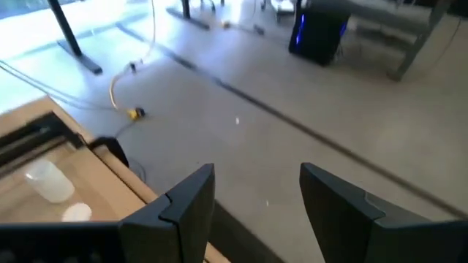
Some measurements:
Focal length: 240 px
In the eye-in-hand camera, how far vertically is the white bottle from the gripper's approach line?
Target offset 0.118 m down.
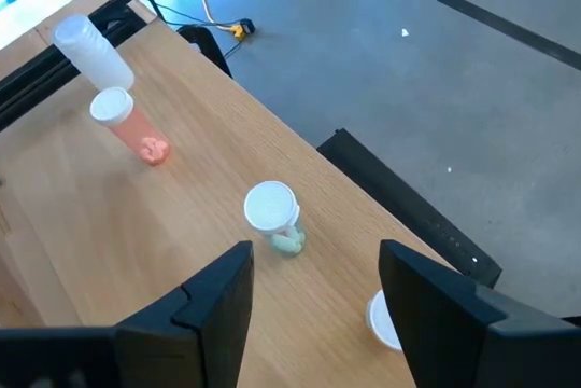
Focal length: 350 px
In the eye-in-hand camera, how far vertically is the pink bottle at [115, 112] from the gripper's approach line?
Target offset 0.026 m up.
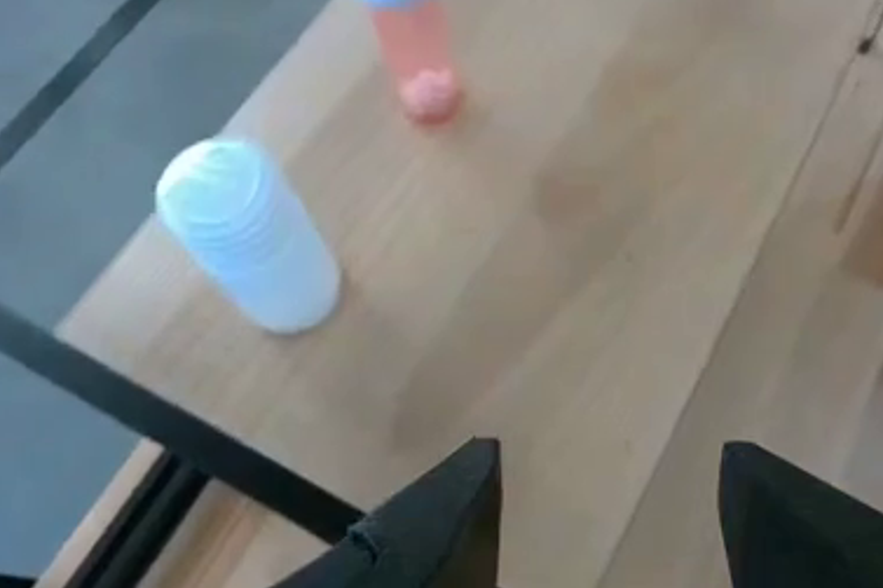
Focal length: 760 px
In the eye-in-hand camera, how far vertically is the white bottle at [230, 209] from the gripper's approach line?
Target offset 0.021 m up.
